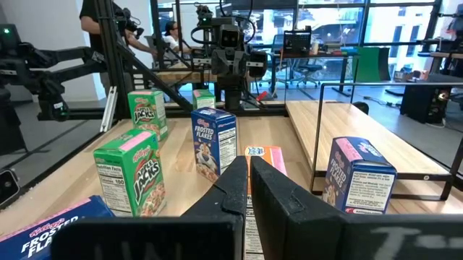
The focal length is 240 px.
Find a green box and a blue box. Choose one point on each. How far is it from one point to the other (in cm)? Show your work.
Green box: at (127, 161), depth ≈ 26.7 cm
Blue box: at (214, 122), depth ≈ 35.9 cm
Difference in the image plane ≈ 10.3 cm
Depth difference = 35.9 − 26.7 = 9.2 cm
Distance = √(difference in the image plane² + depth difference²) = √(10.3² + 9.2²) = 13.8 cm
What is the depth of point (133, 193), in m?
0.282
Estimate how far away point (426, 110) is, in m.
2.697
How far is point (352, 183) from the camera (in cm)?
23.2
